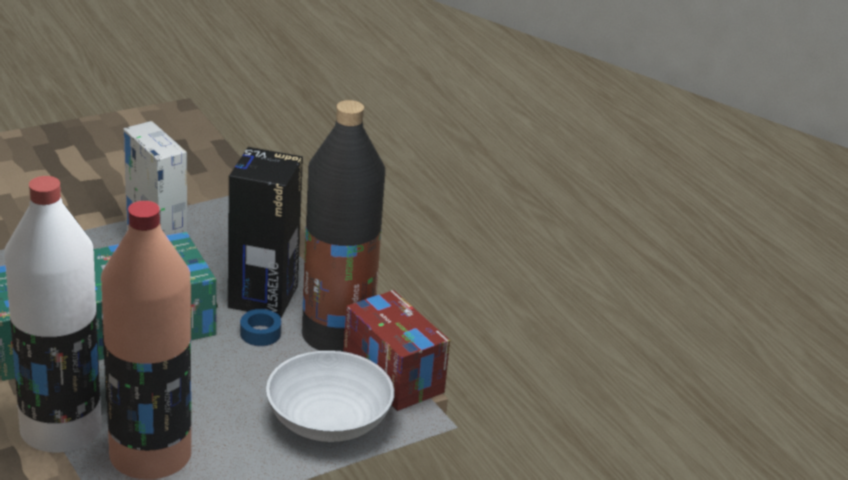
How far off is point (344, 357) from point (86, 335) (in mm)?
313

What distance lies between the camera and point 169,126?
2.286 meters

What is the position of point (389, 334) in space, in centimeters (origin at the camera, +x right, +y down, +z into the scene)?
(-3.9, 10.7, 176.6)

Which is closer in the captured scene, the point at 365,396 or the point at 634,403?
the point at 365,396

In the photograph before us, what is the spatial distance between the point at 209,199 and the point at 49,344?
56.2 centimetres

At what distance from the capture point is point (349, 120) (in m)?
1.716

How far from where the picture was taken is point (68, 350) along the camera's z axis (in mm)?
1606

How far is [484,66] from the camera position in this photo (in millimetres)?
4609

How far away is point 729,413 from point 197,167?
1.555 meters

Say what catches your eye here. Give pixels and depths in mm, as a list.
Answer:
- box (399, 346): 1748 mm

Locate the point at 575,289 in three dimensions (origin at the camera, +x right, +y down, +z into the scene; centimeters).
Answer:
(35.7, 11.6, 366.3)

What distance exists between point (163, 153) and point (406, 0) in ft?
10.409

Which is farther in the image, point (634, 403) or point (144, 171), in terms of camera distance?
point (634, 403)

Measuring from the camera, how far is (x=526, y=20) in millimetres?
4800

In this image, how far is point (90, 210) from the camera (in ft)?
6.823

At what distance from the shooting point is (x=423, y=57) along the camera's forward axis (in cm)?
462.8

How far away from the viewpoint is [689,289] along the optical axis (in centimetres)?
369.9
